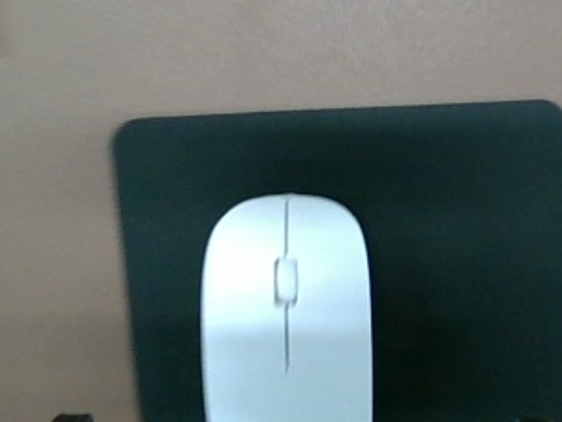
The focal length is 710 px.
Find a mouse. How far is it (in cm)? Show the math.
Position in the image: (285, 263)
Edge pixels: (201, 346), (371, 346)
Apparent size = 371 - 201 = 170 px
Actual size ≈ 5.8 cm
Distance from the camera = focal length × actual size / apparent size = 710 × 5.8 / 170 = 24.2 cm
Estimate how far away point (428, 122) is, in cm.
25.6
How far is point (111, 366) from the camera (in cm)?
26.8
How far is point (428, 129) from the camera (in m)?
0.256
